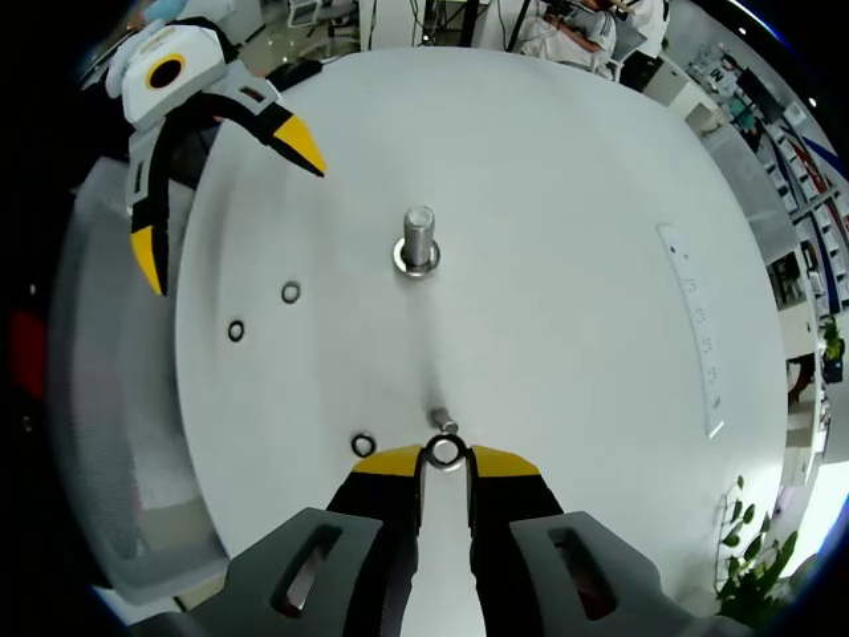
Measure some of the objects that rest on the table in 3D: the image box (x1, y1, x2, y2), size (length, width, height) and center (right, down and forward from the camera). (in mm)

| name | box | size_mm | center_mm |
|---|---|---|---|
| metal bolt | [393, 206, 440, 277] | [35, 28, 66] | [-6, -49, 192] |

